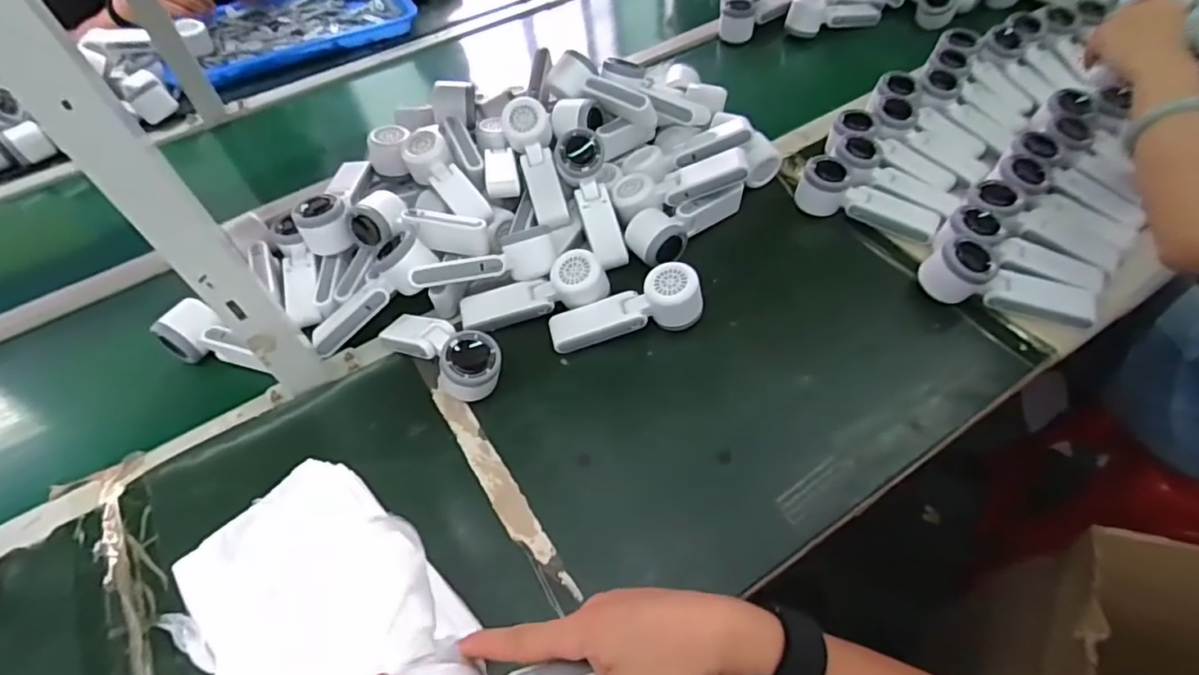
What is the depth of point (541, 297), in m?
0.622
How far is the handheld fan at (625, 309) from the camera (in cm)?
63.9
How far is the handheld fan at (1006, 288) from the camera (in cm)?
61.6
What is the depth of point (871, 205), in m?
0.681
